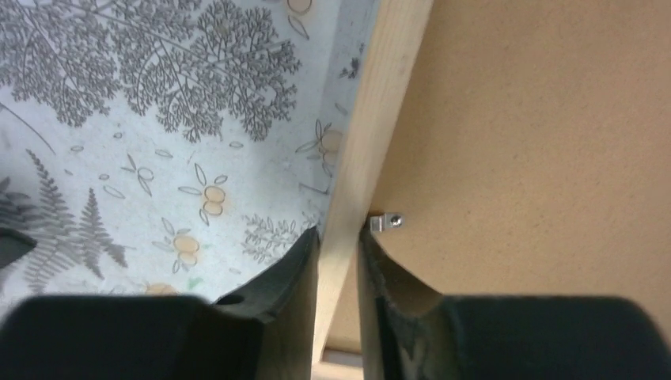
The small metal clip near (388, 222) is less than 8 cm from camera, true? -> No
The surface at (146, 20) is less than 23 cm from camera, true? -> Yes
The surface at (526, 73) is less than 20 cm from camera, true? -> Yes
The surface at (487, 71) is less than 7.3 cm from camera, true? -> No
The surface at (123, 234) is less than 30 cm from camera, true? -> Yes
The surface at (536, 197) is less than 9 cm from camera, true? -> No
